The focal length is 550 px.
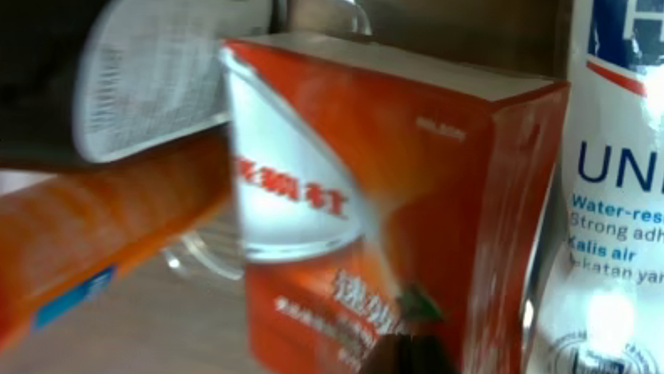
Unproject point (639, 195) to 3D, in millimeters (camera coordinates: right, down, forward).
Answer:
(56, 2, 93)

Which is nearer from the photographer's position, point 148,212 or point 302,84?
point 302,84

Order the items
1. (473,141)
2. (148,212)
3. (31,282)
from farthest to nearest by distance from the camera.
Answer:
(148,212), (31,282), (473,141)

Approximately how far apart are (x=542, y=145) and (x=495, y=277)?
0.084 feet

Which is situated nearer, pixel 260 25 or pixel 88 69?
pixel 88 69

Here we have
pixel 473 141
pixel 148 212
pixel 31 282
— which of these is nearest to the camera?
pixel 473 141

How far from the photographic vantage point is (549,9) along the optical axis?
0.126 metres

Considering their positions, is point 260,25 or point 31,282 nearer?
point 31,282

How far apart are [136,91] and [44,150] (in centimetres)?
1.8

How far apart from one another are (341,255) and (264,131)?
0.029 meters

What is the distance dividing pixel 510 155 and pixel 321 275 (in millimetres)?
48

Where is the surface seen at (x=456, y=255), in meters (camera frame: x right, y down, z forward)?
(0.022, 0.012, 0.092)

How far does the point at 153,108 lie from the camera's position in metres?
0.110

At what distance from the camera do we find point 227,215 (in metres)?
0.180

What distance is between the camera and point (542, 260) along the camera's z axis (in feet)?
0.348

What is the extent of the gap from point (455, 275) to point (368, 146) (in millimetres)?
27

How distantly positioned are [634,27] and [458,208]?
0.043 m

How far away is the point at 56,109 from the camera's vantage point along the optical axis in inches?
3.61

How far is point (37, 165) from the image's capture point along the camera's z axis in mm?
99

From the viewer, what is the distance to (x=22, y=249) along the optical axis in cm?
10.9

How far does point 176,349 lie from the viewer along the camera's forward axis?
8.21 inches

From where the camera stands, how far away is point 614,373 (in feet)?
0.349

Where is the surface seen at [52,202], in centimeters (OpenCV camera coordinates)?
(-5.5, 0.3, 11.6)
